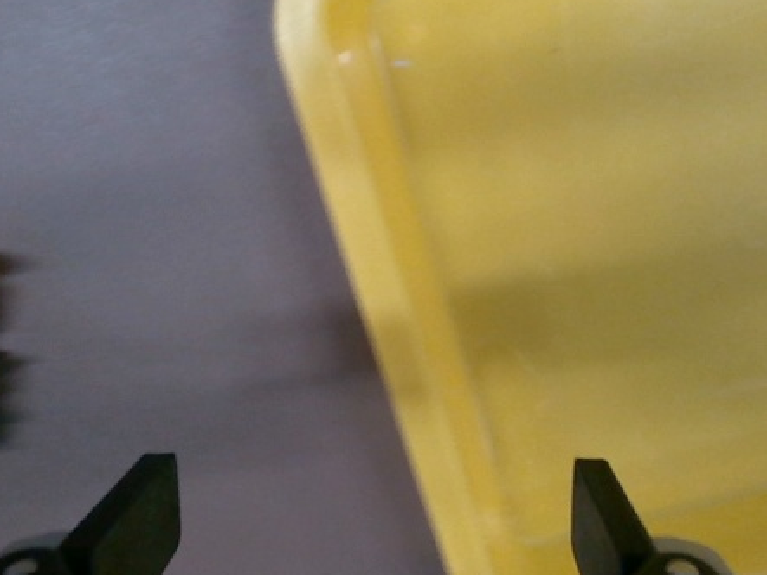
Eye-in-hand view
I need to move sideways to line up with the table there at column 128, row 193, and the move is 90 mm left.
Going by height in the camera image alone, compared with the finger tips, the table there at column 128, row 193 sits higher.
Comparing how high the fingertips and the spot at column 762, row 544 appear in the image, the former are higher.
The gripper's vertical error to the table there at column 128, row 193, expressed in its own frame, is 64 mm up.
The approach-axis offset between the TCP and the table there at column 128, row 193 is 71 mm.
